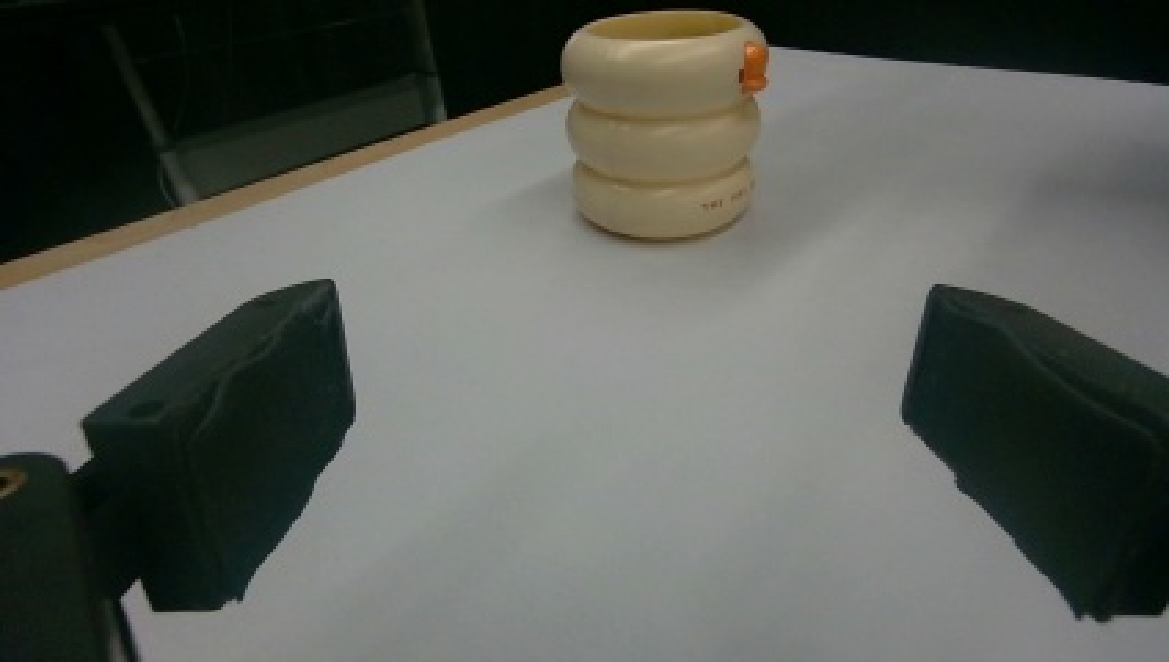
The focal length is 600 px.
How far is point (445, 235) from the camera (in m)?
0.351
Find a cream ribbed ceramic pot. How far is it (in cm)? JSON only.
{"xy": [663, 70], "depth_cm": 27.1}
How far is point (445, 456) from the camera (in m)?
0.214
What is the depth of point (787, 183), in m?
0.378
